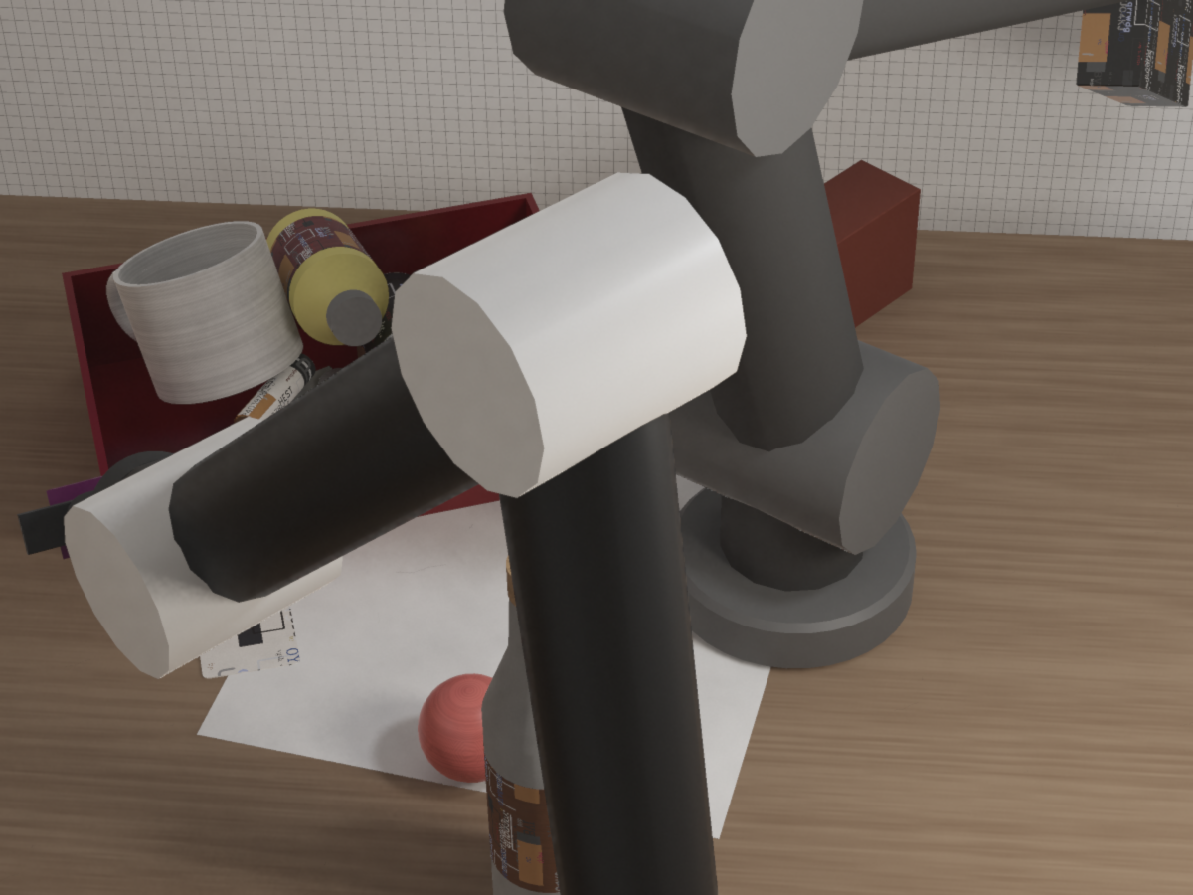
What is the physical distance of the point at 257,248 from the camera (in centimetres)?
141.3

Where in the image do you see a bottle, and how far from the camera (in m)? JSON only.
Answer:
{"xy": [328, 277], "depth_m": 1.415}

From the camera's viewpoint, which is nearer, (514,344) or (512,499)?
(514,344)

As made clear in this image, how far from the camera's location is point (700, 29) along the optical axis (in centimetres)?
97.4

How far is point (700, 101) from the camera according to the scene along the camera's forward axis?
0.993 meters

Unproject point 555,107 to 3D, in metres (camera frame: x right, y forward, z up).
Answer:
(-0.031, 1.843, 0.257)

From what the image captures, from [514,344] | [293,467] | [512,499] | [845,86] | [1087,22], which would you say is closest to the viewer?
[514,344]

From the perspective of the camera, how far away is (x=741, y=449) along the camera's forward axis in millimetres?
1274

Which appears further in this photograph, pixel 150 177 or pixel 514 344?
pixel 150 177

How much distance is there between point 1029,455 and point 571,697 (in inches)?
27.46

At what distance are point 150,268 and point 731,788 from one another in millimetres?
481

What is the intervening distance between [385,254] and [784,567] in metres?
0.380

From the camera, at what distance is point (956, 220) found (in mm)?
1879

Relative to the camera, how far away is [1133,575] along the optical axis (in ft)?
4.573

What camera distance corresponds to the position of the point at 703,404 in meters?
1.281

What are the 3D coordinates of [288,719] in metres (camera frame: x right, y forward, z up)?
(-0.167, 1.317, -0.147)

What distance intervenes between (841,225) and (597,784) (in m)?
0.728

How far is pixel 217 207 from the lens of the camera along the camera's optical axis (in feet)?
5.529
